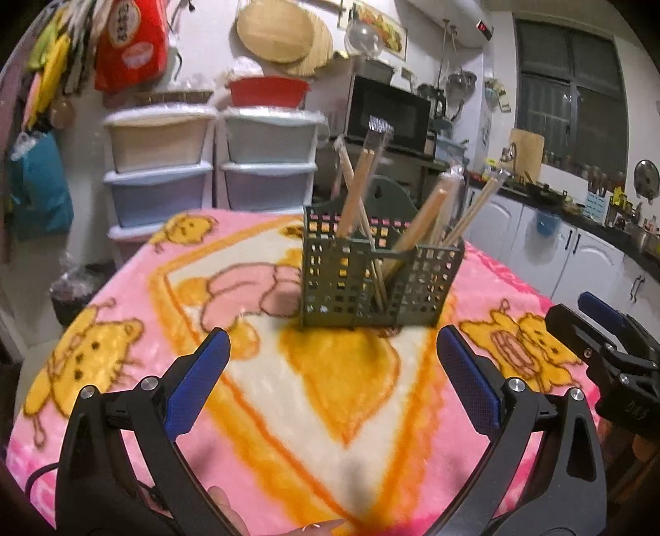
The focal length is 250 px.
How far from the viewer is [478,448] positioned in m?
0.14

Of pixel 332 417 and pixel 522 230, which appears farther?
pixel 522 230

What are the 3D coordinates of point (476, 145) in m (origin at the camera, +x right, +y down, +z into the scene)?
(1.183, -0.942, 1.640)

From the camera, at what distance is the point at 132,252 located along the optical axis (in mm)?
580

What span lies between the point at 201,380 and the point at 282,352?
0.529ft

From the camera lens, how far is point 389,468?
0.13 m

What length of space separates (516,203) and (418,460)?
1682mm

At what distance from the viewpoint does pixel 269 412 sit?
0.567 feet

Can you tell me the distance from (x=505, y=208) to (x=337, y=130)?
1.23 metres

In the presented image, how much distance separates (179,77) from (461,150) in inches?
64.26

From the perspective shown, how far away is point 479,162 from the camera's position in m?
1.75

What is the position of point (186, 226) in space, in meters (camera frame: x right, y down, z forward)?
(-0.322, -0.081, 0.508)

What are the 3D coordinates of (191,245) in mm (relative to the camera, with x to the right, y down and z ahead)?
(-264, -34, 435)

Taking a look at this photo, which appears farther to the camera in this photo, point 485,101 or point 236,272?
point 485,101

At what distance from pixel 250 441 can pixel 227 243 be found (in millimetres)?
380

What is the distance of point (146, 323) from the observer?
23.3cm

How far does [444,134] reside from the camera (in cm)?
134.4

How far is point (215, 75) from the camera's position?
0.73m

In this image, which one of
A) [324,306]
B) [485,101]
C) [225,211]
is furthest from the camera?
[485,101]

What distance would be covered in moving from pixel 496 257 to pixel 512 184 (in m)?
0.65

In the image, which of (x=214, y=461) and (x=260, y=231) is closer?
(x=214, y=461)

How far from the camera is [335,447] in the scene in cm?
15.0

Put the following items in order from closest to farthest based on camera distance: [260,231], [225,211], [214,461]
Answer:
[214,461]
[260,231]
[225,211]
